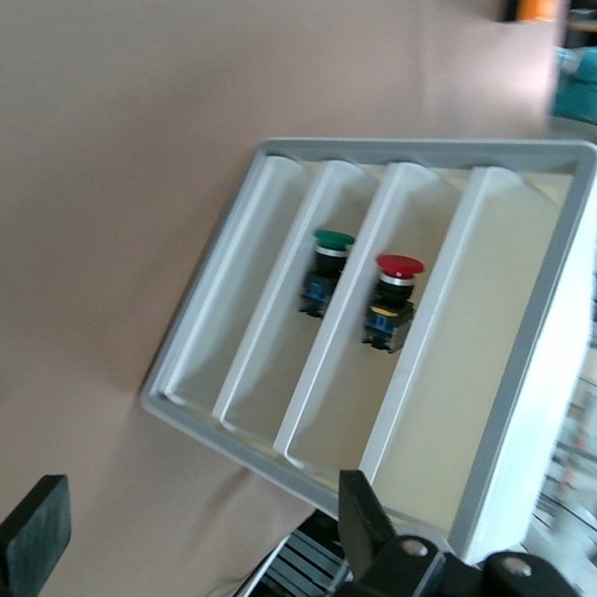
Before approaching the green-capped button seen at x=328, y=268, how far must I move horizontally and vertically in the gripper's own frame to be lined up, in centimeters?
right by 9.3 centimeters, then up by 7.0 centimeters
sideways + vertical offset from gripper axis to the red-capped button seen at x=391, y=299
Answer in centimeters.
right by 13.8 centimeters, then up by 4.5 centimeters
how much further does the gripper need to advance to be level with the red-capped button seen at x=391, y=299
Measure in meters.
about 0.240 meters
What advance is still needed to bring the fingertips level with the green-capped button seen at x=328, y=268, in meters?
about 0.280 meters
